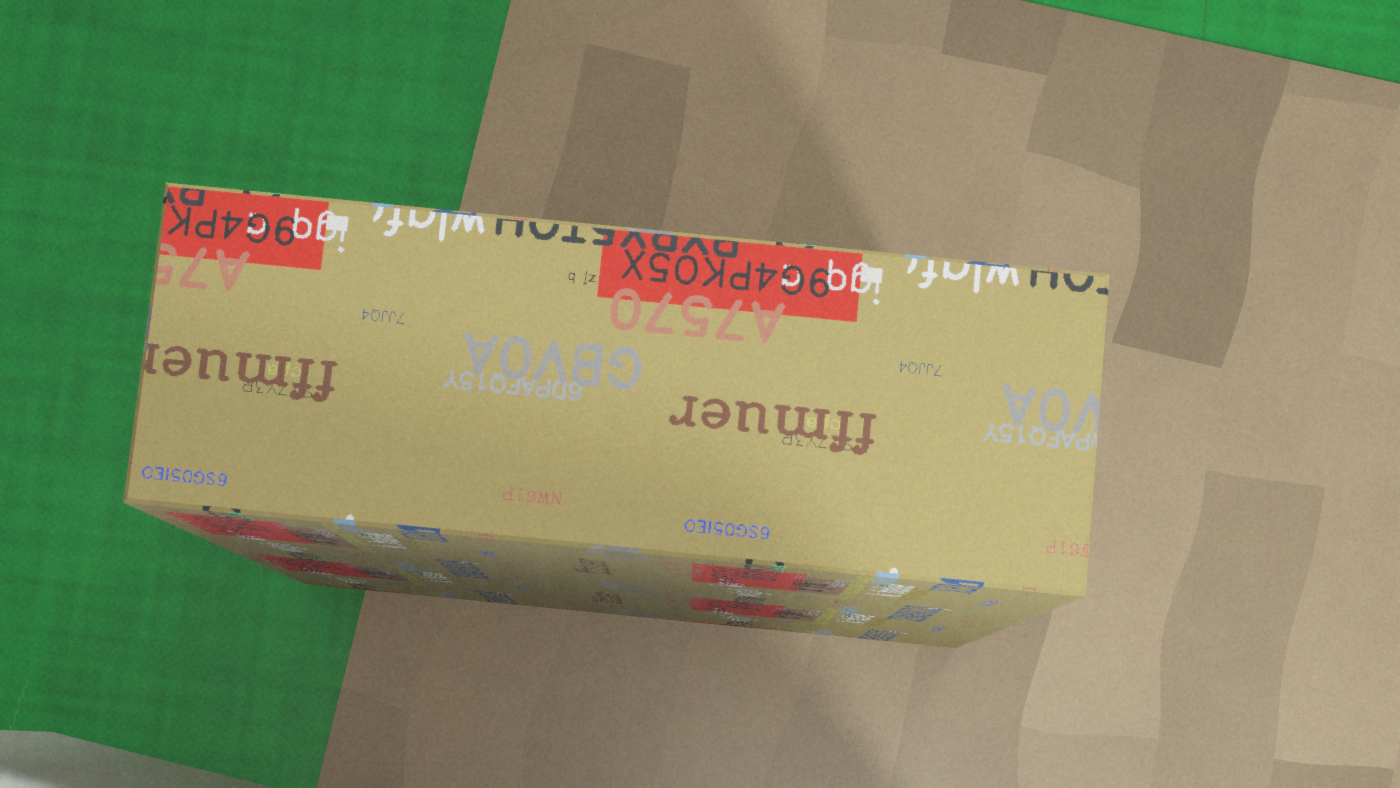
Input: depth check: pixel (x=1194, y=165) beyond the box at (x=620, y=416)? Write 1 for yes and 0 for no.
Output: 1
Input: Does the gap between the lens and pixel (x=341, y=599) exceed 44 cm? Write 1 for yes and 0 for no.
Output: 1
Input: Depth-wise, which is further back, pixel (x=1081, y=37) or pixel (x=180, y=433)?
Output: Pixel (x=1081, y=37), by depth.
Input: Measure pixel (x=1194, y=165) to the box at (x=620, y=416), straight line.
Output: I'd say 27.6 cm.
Input: Looking at this photo, what's the depth of pixel (x=1207, y=140)?
Output: I'd estimate 66.4 cm.
Input: How far back from the lens is pixel (x=346, y=695)?
Output: Its depth is about 64.1 cm.
Input: Depth reading at pixel (x=490, y=185)?
Output: It's roughly 66.1 cm from the lens.
Input: What's the 3D distance pixel (x=180, y=433) to pixel (x=1081, y=37)?
Output: The distance is about 32.0 cm.
